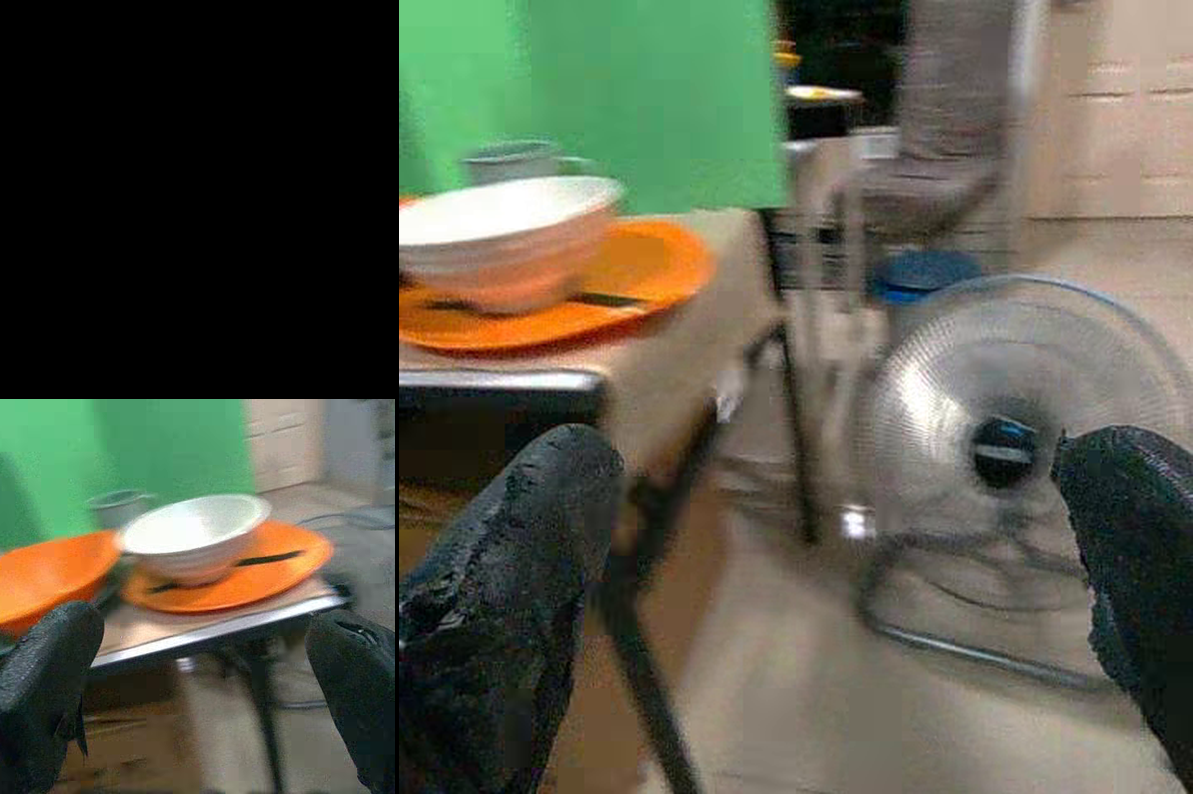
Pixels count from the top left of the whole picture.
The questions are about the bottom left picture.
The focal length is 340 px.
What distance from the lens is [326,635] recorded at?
80 millimetres

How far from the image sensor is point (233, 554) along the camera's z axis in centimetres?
34.8

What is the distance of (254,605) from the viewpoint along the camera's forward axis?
334mm

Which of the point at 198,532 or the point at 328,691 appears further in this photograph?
the point at 198,532

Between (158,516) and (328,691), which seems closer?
(328,691)

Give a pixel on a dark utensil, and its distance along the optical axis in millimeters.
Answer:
(265, 557), 401 millimeters

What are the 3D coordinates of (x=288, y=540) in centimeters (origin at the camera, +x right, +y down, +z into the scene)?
(11.0, -6.9, 41.9)

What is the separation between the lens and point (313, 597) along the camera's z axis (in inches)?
12.85

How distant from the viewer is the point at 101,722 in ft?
1.624

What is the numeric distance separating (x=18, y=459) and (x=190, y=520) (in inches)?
12.41

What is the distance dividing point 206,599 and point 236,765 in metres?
0.700

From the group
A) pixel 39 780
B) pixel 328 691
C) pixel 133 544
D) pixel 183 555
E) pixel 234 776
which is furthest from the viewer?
pixel 234 776

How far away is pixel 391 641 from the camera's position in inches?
2.89

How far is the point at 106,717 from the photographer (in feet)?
1.628

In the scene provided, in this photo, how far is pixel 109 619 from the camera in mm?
367

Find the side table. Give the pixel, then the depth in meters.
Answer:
(181, 632), 0.324 meters

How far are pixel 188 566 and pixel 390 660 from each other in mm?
265

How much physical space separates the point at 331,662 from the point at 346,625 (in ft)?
0.035

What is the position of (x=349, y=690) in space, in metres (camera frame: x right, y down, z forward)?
(0.036, 0.022, 0.083)

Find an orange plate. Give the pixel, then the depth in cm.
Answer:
[255, 576], 37.5 cm
